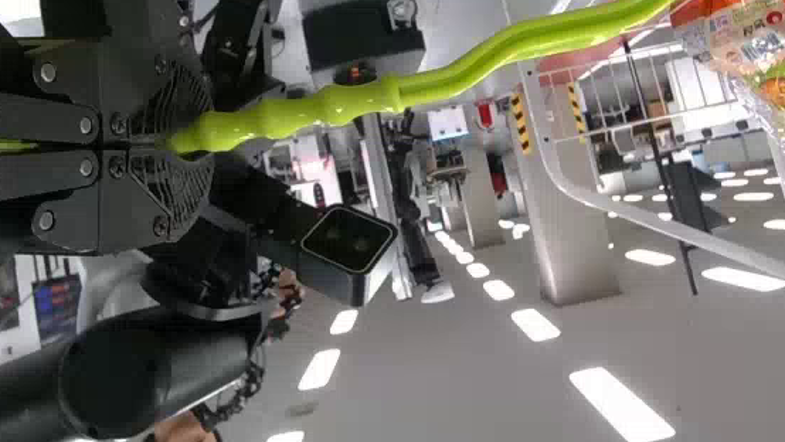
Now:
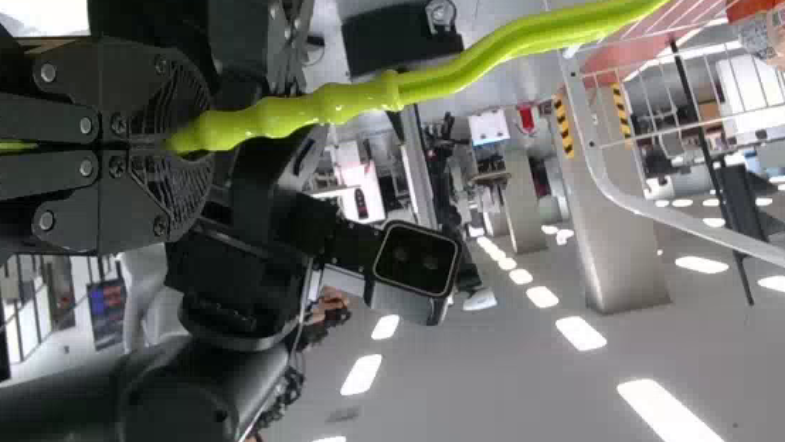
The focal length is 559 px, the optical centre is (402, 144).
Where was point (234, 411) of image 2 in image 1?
moved
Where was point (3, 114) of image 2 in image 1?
on the gripper
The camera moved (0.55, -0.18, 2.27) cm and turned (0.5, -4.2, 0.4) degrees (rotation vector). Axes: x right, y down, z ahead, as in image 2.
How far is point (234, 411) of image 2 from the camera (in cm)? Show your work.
Match in image 1: it moved, so can't triangulate
Depth ≈ 30.7 cm
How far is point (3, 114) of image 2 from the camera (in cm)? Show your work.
Match in image 1: it moves with the camera, so can't triangulate
Depth ≈ 11.3 cm
